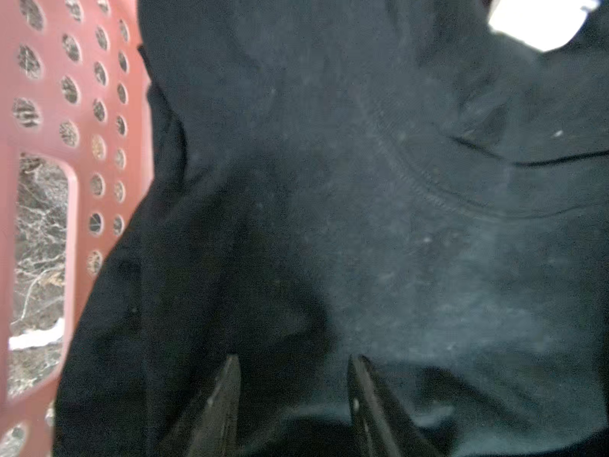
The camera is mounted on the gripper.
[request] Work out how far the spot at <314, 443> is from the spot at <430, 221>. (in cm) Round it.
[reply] 10
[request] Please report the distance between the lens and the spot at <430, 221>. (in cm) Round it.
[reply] 11
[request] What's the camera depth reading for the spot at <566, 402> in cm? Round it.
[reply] 11
